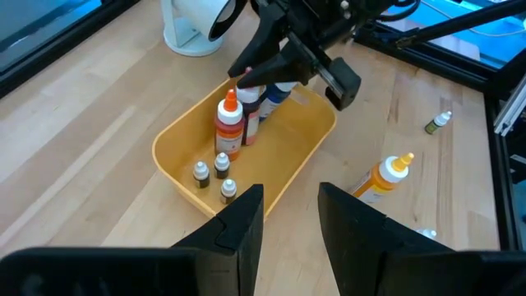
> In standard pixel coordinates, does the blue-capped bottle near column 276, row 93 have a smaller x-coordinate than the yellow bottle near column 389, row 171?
yes
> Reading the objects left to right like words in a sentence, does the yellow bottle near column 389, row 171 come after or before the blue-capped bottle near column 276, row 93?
after
